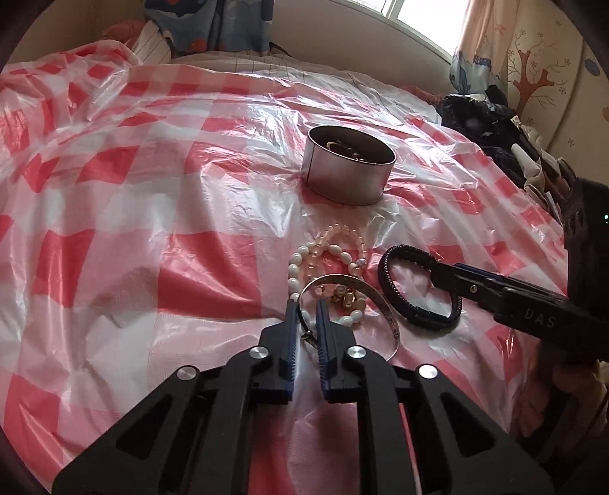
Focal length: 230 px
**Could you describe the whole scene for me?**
A black two-fingered gripper reaches over a shiny red-and-white checked plastic sheet, with a thin metal bangle at its tips. Pearly beads, a black braided band and a round metal container lie nearby, and a hand holds another black device at the right. Behind them are a window, patterned curtains and a wall with a tree design.

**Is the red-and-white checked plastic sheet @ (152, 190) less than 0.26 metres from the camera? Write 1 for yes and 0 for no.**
1

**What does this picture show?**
It shows a black gripper at work among bracelets and a round metal container on a checked plastic sheet in a room with a window.

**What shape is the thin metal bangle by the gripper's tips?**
It is a round, open ring.

